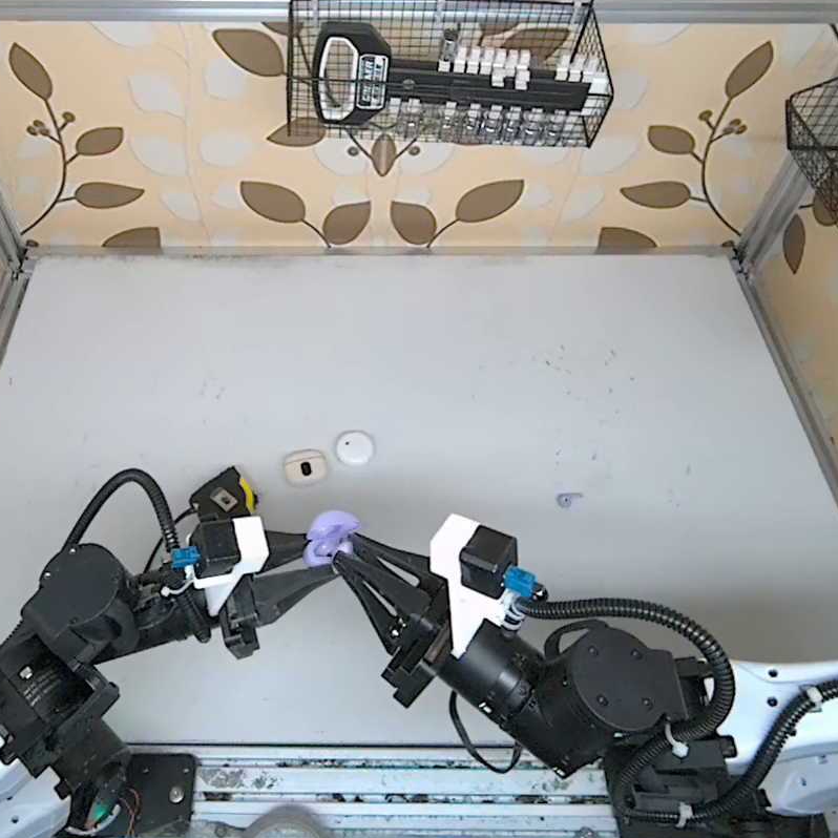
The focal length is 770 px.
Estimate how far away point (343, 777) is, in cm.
77.1
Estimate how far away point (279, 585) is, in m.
0.59
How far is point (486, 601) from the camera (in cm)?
47.0
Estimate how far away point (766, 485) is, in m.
0.97
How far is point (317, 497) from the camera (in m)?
0.96
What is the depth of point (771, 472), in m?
0.98
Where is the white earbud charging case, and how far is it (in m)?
(355, 447), 0.984 m
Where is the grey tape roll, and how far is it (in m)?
(289, 817), 0.698 m
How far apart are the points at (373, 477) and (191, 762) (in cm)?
37.5
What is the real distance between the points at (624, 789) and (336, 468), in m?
0.54
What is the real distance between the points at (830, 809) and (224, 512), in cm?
62.1
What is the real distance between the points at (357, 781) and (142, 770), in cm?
21.3
